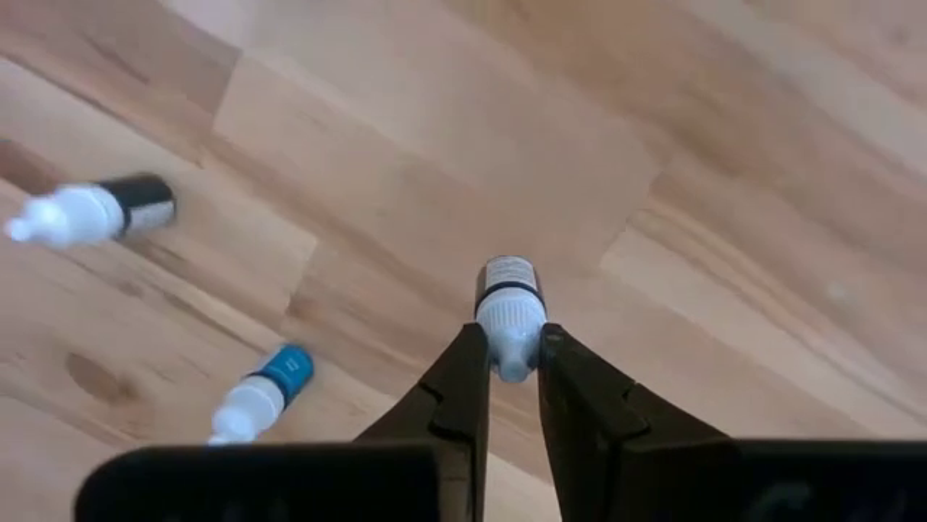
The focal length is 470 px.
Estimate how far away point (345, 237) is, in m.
0.162
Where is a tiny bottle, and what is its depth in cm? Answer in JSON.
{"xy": [268, 389], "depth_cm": 15.8}
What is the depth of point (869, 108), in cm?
13.1
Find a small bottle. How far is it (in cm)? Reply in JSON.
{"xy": [89, 212], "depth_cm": 13.7}
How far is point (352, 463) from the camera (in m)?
0.035
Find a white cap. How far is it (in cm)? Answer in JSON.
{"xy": [510, 312], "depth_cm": 11.0}
